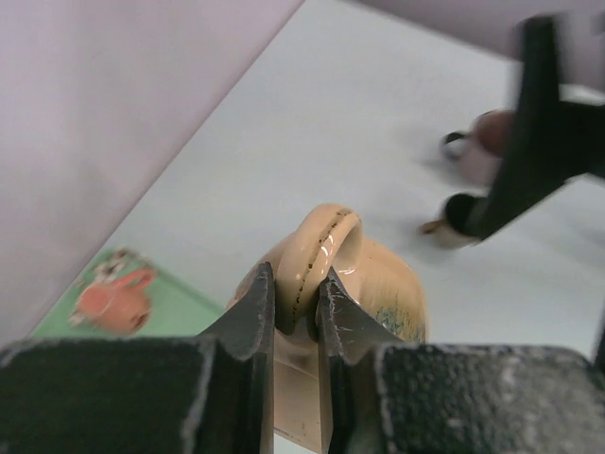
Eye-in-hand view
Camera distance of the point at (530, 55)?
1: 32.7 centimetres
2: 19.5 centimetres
2: 19.5 centimetres

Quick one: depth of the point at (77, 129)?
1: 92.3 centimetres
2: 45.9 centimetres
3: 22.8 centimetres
2: 45.9 centimetres

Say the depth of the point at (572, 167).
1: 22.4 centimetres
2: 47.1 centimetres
1: 22.4 centimetres

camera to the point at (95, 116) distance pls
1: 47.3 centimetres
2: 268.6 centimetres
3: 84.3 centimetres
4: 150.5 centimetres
1: 47.3 centimetres

